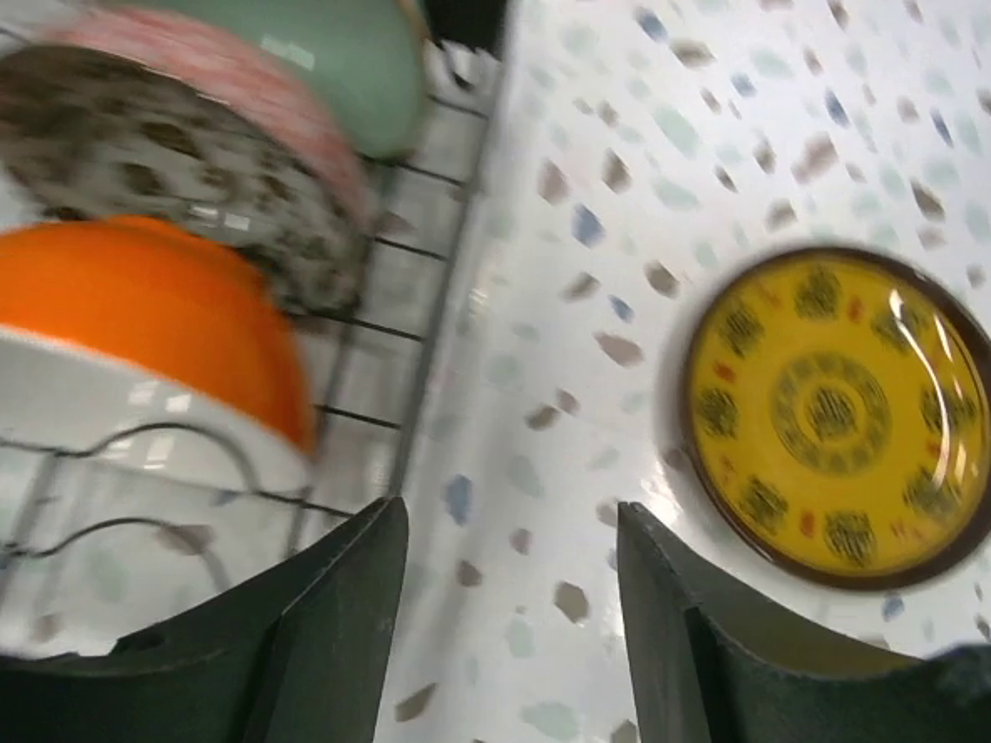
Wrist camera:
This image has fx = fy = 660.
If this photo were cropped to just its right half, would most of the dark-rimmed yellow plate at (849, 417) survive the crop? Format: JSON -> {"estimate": "yes"}
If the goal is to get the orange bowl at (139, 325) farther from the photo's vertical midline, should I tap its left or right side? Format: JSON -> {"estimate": "right"}
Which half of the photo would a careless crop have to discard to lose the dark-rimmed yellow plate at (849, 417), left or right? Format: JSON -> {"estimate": "right"}
